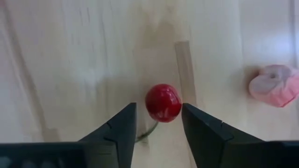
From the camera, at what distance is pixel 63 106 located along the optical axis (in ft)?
0.366

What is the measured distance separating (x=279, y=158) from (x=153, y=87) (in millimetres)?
85

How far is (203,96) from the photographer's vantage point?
0.124 metres

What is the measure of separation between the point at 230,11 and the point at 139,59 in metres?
0.081

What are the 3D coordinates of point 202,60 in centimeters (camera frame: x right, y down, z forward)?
(4.2, -1.9, 11.9)

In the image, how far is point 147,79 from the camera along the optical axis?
0.381 ft

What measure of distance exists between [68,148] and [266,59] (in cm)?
15.3

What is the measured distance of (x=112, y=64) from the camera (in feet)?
0.366

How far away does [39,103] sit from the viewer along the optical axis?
0.109m

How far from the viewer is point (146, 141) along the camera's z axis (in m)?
0.123

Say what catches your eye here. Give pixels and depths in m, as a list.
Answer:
- round red cherry (163,102): 0.108 m

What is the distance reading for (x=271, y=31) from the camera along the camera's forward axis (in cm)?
12.3

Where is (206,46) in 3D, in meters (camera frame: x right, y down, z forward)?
(0.044, -0.030, 0.118)

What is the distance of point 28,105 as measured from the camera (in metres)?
0.108

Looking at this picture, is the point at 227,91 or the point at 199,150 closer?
the point at 199,150

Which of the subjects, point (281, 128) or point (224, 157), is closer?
point (224, 157)

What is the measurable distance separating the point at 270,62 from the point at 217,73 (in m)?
0.048

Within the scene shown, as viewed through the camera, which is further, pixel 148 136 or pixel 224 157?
pixel 148 136
